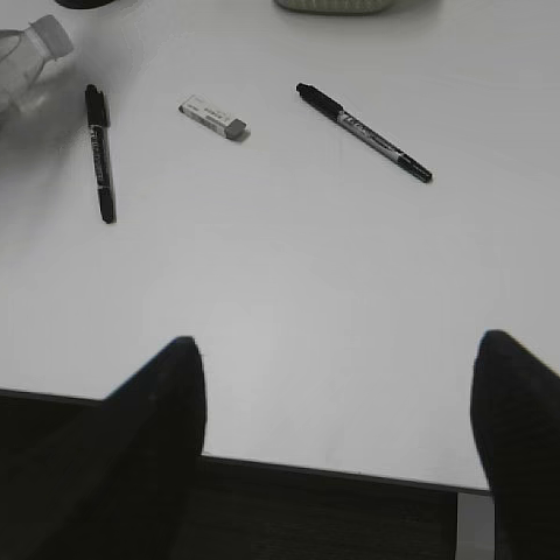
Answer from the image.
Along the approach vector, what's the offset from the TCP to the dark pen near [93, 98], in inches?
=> about 15.1 inches
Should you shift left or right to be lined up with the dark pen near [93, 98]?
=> left
